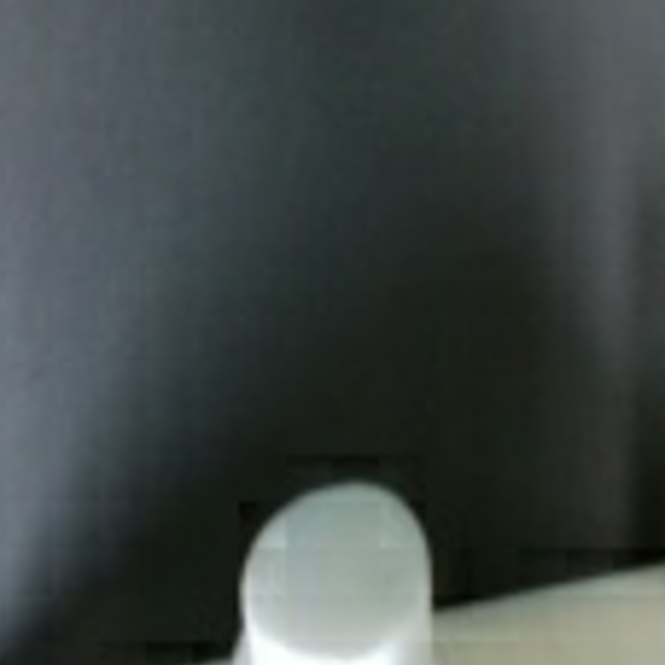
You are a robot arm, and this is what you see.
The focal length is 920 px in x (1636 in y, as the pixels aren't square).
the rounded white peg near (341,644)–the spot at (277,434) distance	4 centimeters
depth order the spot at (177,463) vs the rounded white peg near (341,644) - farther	the spot at (177,463)
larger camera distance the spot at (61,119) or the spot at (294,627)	the spot at (61,119)
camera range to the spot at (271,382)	12 centimeters
